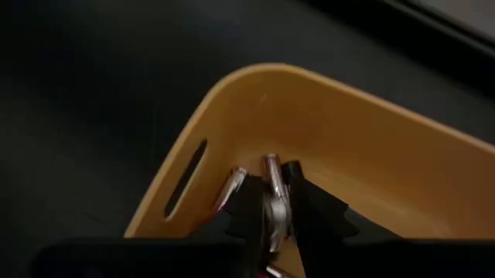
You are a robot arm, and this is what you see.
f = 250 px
Give the up/down error between the gripper's forward axis and the pale silver battery at <274, 192>, measured in the wrist camera view. 0.4 inches down
How much reach is still needed along the approach axis to get level with the pale silver battery at <274, 192>? 0.3 inches
